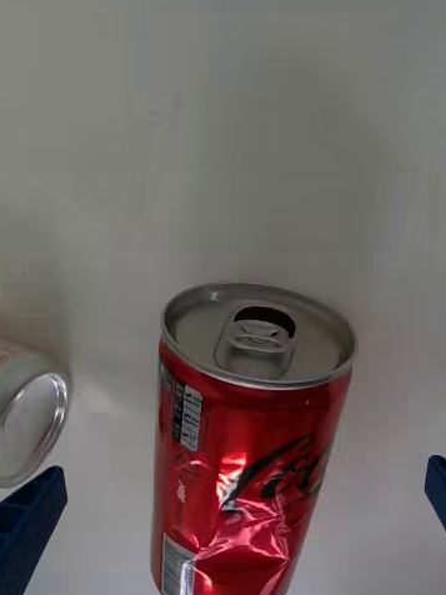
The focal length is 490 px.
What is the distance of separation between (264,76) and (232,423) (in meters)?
0.090

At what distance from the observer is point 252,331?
132 mm

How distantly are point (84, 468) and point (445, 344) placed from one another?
167mm

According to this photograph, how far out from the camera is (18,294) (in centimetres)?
19.4

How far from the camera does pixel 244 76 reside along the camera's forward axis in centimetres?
13.5

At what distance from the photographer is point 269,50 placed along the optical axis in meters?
0.130

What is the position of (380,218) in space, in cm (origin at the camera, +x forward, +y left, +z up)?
(13.6, -4.4, 2.2)

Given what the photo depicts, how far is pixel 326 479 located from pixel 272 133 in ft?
0.404

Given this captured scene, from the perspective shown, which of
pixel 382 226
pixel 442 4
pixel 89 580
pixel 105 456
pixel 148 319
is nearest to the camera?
pixel 442 4

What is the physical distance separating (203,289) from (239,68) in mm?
65

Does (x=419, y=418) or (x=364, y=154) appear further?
(x=419, y=418)

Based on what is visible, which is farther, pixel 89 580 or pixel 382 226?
pixel 89 580

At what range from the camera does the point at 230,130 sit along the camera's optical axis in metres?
0.142

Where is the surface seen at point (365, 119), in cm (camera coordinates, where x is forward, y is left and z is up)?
(12.8, -3.7, 4.6)

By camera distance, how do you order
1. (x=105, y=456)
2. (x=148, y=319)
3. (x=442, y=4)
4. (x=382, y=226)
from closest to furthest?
(x=442, y=4) < (x=382, y=226) < (x=148, y=319) < (x=105, y=456)

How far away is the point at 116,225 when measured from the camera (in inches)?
6.56

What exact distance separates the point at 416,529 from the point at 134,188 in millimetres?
158

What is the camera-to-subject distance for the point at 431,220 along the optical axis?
132 millimetres

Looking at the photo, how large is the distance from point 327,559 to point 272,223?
143mm

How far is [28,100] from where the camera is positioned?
0.525 ft

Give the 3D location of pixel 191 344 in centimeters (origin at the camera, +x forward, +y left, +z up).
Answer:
(12.8, 0.8, -1.2)

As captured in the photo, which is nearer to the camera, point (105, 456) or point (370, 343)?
point (370, 343)

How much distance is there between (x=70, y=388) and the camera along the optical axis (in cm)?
20.3
